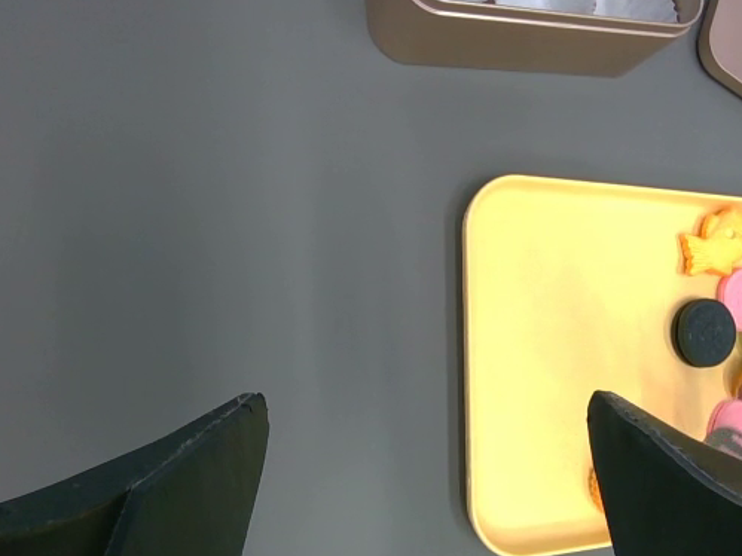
Would you say the black cookie @ x=704, y=324 is less than 30 in from the gripper's fingertips? (yes/no)
Answer:
yes
Would you say the tray @ x=574, y=283 is less than 4 in from the gripper's fingertips? (yes/no)
Answer:
no
Would you say the brown box @ x=420, y=27 is less than 13 in from the gripper's fingertips? (yes/no)
Answer:
yes
